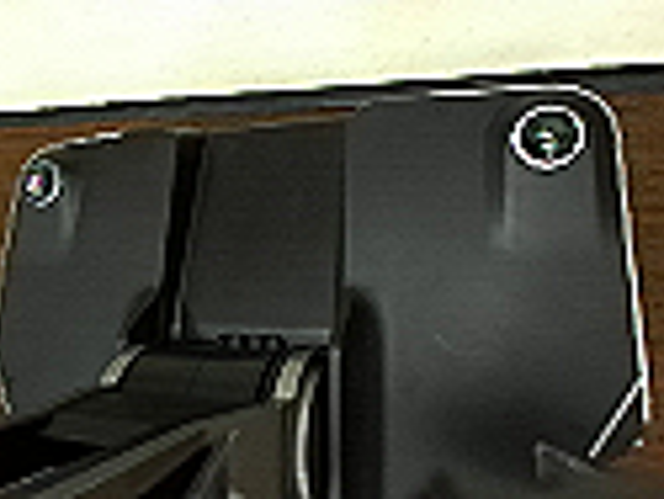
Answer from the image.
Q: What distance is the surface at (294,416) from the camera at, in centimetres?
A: Close to 34.6 cm.
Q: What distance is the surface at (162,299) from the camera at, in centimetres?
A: Close to 48.6 cm.
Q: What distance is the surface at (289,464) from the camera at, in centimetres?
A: Close to 33.7 cm.
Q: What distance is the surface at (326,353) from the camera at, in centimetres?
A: Close to 39.8 cm.
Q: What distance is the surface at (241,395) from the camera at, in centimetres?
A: Close to 34.2 cm.
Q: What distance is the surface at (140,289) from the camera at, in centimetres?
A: Close to 48.8 cm.
